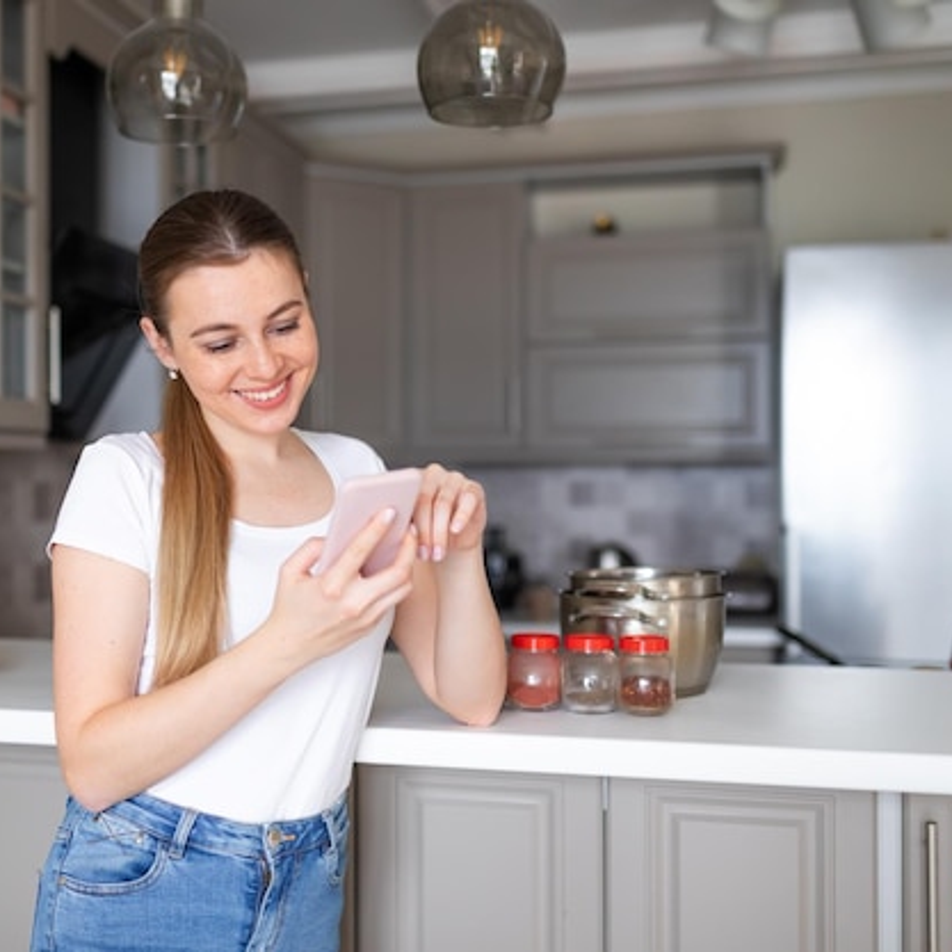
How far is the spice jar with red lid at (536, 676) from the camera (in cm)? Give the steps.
Edges: (534, 631), (535, 711)
Physical size ~ 10.0 cm
Apparent size = sqrt((535 - 534)**2 + (711 - 631)**2) = 80 px
Focal length ~ 1330 px
Depth = focal length * physical size / apparent size = 1330 * 10.0 / 80 = 166.2 cm
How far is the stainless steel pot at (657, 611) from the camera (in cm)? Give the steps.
Edges: (560, 630), (724, 630)
Physical size ~ 21.6 cm
Apparent size = 724 - 560 = 164 px
Depth = focal length * physical size / apparent size = 1330 * 21.6 / 164 = 175.2 cm
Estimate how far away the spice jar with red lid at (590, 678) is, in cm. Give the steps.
Edges: (590, 633), (590, 713)
Physical size ~ 10.0 cm
Apparent size = 713 - 633 = 80 px
Depth = focal length * physical size / apparent size = 1330 * 10.0 / 80 = 166.2 cm
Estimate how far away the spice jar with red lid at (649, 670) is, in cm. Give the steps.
Edges: (646, 633), (646, 716)
Physical size ~ 10.0 cm
Apparent size = 716 - 633 = 83 px
Depth = focal length * physical size / apparent size = 1330 * 10.0 / 83 = 160.2 cm
